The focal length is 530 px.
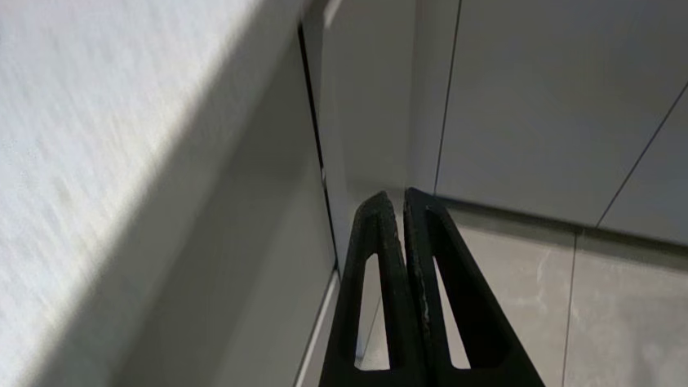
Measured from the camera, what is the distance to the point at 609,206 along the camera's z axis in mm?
957

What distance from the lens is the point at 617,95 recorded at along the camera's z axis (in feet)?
2.493

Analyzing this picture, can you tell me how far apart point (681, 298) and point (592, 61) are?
58.2 cm

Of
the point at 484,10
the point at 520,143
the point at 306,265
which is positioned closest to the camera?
the point at 306,265

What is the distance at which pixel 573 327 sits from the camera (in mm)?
1008

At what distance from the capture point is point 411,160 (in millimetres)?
1012

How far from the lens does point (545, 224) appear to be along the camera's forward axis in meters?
1.142

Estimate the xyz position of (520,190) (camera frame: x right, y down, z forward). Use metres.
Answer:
(0.329, -0.005, 0.996)

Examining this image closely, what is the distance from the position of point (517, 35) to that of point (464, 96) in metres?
0.138

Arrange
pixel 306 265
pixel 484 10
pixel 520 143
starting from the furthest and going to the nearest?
pixel 520 143
pixel 484 10
pixel 306 265

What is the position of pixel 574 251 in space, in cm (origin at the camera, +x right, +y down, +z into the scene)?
(48.0, 12.2, 109.8)

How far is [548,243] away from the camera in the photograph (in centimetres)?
111.4

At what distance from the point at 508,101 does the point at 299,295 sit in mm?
520

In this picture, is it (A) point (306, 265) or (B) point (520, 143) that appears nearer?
(A) point (306, 265)

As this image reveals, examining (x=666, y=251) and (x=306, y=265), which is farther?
(x=666, y=251)

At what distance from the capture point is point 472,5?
715 millimetres

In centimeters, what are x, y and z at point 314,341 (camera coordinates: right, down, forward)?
(-3.3, 15.8, 55.6)

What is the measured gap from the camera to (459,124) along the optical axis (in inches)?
35.45

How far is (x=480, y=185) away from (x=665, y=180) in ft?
1.015

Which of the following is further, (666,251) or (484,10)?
(666,251)

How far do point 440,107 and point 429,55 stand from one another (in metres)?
0.104

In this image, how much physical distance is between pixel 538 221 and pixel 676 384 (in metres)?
0.404

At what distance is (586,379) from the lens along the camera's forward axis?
0.954 m
